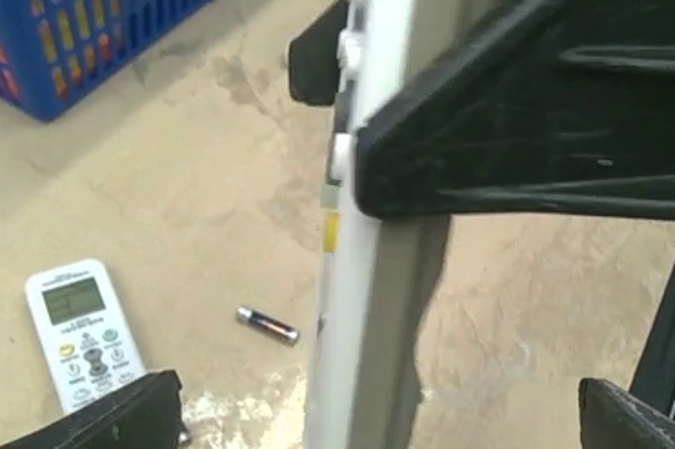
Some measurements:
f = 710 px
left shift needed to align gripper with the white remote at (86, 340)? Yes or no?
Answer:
Yes.
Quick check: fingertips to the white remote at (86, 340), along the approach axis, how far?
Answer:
Approx. 17.0 centimeters.
